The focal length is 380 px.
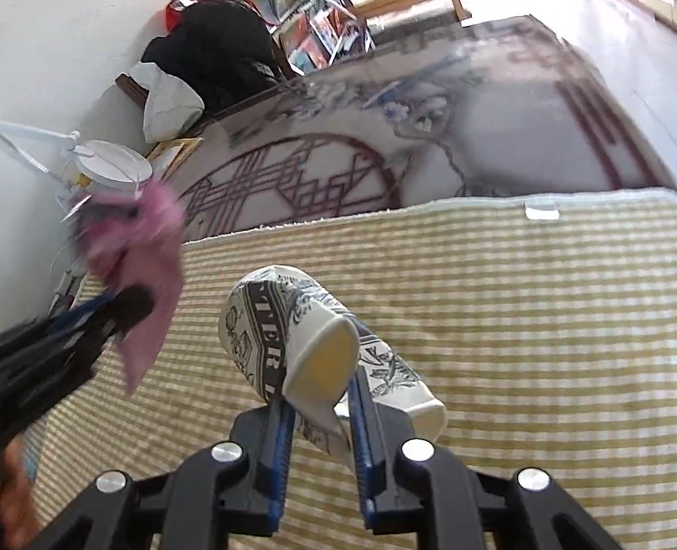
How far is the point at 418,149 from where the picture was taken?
354 millimetres

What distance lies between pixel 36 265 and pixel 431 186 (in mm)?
690

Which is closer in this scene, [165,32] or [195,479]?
[195,479]

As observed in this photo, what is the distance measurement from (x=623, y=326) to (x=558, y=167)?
14.8 cm

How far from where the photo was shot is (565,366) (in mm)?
180

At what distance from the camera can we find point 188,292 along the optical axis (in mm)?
378

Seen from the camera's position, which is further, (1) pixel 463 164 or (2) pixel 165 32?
(2) pixel 165 32

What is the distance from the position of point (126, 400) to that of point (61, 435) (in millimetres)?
140

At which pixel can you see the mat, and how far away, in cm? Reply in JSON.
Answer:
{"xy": [573, 328], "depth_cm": 18.9}

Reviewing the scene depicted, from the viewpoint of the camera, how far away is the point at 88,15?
64.9 cm

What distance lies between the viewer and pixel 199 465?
66 millimetres

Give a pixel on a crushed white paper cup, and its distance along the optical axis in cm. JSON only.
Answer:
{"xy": [276, 328], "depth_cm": 11.0}

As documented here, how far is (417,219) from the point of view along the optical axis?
0.30 meters

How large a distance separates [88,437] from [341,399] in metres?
0.37

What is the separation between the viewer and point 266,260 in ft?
1.15

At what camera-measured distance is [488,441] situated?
0.18 m

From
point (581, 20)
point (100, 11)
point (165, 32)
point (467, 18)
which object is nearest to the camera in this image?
point (100, 11)

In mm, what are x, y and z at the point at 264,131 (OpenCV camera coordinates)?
(-112, -221, 552)

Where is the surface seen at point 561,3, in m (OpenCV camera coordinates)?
(1.737, -2.080, 1.982)
